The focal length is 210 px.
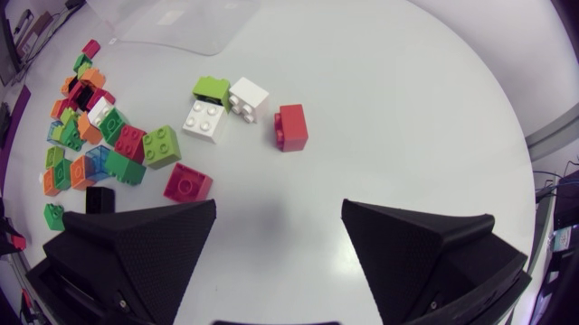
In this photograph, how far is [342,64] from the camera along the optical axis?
225 millimetres

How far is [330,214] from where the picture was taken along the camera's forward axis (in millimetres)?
173

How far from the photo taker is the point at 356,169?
0.611 ft

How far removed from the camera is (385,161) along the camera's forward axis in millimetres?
190

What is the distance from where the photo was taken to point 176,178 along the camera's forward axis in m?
0.160

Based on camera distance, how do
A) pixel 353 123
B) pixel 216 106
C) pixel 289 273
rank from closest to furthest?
pixel 289 273, pixel 216 106, pixel 353 123

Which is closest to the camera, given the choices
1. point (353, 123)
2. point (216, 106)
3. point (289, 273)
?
point (289, 273)

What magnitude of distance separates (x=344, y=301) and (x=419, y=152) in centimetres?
17.6

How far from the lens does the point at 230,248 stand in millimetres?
160

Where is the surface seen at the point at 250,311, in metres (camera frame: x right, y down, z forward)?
(-0.028, 0.142, 0.142)

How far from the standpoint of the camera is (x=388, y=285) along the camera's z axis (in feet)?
0.186

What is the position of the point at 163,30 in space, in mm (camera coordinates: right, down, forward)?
(-183, -190, 240)

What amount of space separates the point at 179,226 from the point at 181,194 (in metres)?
0.103

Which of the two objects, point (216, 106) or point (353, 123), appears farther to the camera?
point (353, 123)

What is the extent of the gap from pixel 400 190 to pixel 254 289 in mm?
168

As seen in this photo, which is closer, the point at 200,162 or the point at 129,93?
the point at 200,162

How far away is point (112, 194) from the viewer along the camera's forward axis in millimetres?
161

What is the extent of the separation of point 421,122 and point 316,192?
0.160 m

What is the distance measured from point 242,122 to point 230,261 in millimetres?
130

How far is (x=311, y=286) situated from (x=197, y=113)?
18.8cm

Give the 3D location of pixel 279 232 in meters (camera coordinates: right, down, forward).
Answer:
(-0.002, 0.069, 0.167)

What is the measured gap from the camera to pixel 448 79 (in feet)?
0.780
